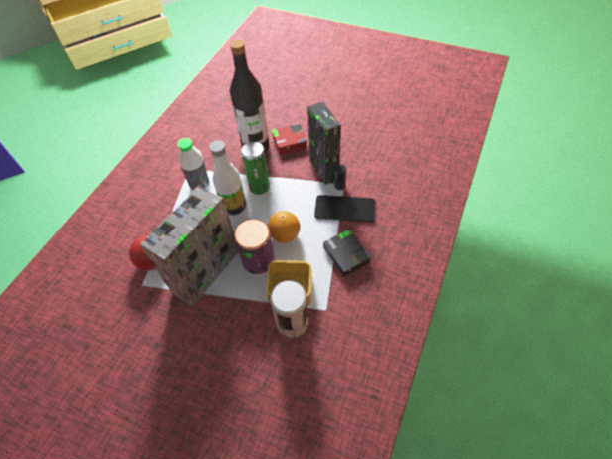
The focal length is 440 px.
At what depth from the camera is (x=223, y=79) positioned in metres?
1.351

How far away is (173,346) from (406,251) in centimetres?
53.2

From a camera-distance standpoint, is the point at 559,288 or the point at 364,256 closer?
the point at 364,256

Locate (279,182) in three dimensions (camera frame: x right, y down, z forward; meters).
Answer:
(-0.068, -0.119, 1.109)

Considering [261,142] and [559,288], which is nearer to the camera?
[261,142]

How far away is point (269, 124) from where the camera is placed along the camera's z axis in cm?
123.0

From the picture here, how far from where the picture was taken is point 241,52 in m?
0.940

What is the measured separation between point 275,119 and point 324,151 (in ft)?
0.993

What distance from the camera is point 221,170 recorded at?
35.44 inches

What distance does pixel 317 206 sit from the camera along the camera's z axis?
1.051 metres

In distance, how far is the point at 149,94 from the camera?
234.0 centimetres

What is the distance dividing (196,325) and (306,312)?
0.790 ft

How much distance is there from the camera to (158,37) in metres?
2.371

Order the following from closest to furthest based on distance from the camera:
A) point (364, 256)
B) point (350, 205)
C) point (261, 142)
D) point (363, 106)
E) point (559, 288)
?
1. point (364, 256)
2. point (350, 205)
3. point (261, 142)
4. point (363, 106)
5. point (559, 288)

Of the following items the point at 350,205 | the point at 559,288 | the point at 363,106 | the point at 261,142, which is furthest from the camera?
the point at 559,288

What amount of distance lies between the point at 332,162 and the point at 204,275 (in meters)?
0.397

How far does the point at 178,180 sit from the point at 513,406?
122.9cm

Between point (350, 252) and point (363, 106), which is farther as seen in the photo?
point (363, 106)

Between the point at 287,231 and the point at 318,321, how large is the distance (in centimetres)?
20.3

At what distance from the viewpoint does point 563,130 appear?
2074 millimetres

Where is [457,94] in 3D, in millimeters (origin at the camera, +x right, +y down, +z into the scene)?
(435, -388, 1271)

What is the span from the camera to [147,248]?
0.775 meters

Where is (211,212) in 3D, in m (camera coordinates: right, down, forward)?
(-0.177, -0.033, 0.822)
